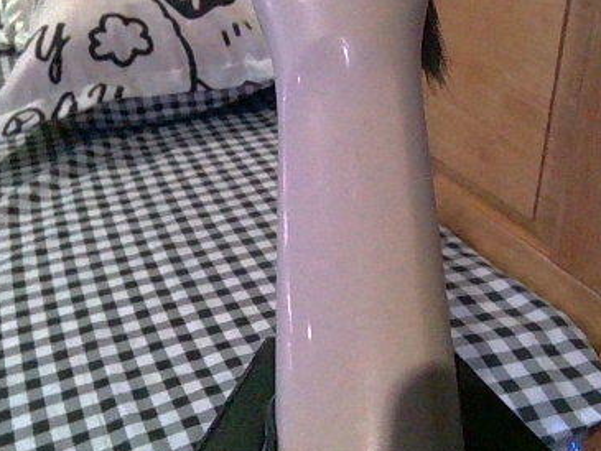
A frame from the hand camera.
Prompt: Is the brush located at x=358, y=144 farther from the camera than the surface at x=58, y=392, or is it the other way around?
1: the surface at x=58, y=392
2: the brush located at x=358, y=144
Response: 1

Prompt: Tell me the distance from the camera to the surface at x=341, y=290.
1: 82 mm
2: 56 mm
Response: 1

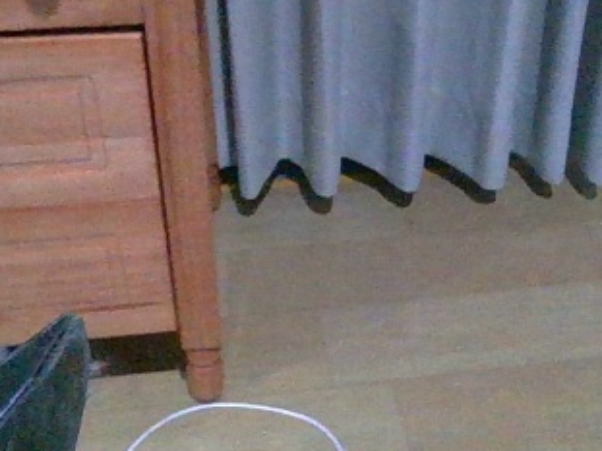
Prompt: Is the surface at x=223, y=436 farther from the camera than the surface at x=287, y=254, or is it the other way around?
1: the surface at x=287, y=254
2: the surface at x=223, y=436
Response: 1

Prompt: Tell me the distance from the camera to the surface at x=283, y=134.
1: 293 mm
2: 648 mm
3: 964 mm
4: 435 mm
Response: 3

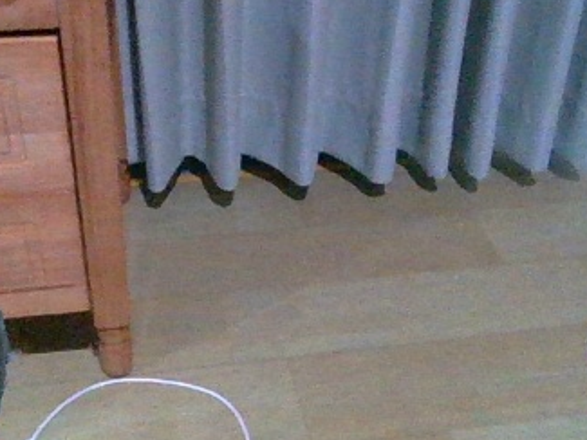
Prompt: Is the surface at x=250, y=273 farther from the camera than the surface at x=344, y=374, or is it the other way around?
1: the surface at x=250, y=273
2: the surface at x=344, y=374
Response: 1

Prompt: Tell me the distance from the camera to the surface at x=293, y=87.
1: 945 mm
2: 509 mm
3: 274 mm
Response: 1

